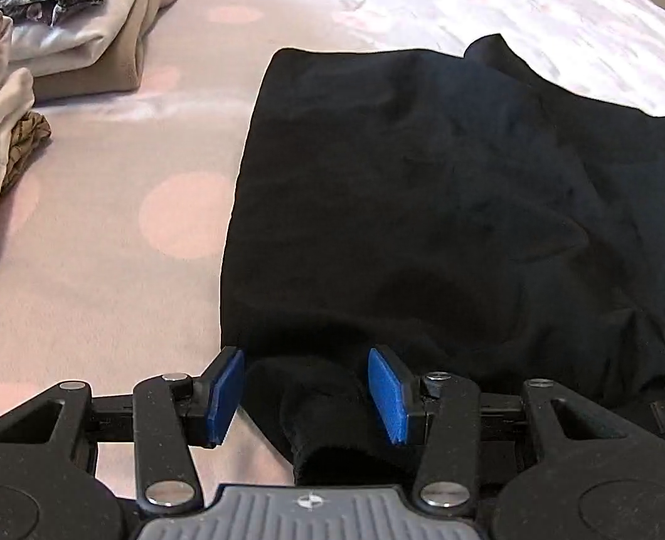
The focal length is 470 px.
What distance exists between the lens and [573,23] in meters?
0.612

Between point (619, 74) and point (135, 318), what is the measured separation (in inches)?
24.77

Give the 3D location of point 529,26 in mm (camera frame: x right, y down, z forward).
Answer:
(286, -342, 561)

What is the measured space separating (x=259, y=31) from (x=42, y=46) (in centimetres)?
23.6

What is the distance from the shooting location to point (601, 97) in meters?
0.445

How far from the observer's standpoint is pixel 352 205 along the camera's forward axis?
265 mm

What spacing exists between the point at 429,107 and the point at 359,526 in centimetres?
33.4

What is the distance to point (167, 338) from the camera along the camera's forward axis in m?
0.223

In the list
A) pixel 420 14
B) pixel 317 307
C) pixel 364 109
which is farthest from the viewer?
pixel 420 14

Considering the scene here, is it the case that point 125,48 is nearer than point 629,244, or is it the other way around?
point 629,244

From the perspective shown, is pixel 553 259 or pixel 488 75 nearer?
pixel 553 259

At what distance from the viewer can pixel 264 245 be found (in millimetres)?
247

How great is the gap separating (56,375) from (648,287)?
0.346m

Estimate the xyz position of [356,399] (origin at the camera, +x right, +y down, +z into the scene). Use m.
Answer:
(0.009, 0.046, 0.161)

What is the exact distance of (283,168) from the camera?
0.289 meters

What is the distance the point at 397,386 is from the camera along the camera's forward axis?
108 mm

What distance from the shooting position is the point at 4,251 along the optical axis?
0.803ft

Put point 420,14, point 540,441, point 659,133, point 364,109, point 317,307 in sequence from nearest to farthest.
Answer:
point 540,441 < point 317,307 < point 364,109 < point 659,133 < point 420,14

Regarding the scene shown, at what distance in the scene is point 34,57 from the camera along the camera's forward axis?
1.000ft

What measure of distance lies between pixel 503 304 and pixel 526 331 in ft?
0.073

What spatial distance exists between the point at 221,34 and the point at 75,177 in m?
0.250

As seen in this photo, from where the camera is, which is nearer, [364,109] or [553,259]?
[553,259]

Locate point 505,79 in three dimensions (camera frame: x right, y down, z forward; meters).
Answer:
(0.142, -0.151, 0.338)
